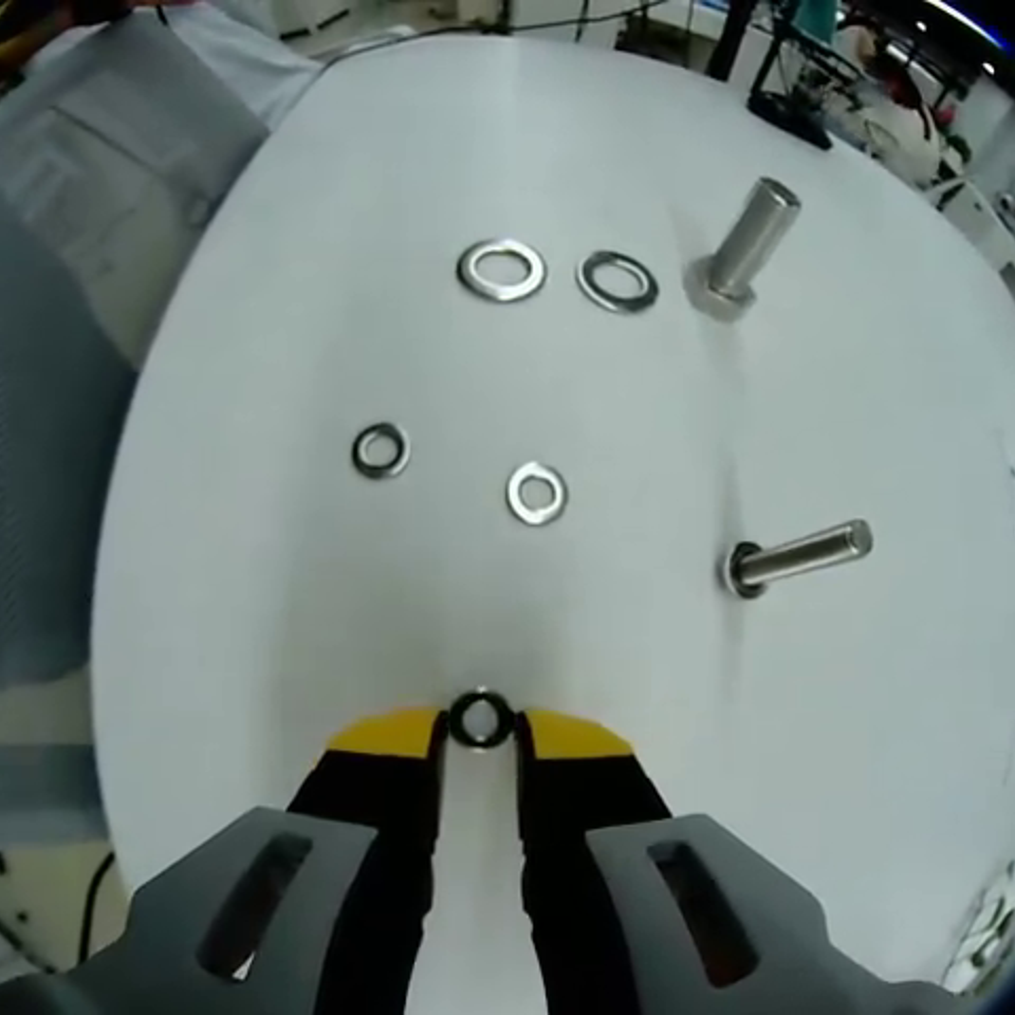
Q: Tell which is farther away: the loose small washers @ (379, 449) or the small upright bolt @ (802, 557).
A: The loose small washers
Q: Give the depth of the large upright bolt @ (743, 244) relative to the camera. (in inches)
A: 5in
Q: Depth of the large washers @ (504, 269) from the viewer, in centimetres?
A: 16cm
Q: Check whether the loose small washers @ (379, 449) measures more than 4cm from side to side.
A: No
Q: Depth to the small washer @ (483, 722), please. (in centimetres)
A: 12cm
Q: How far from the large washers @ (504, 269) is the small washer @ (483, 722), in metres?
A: 0.17m
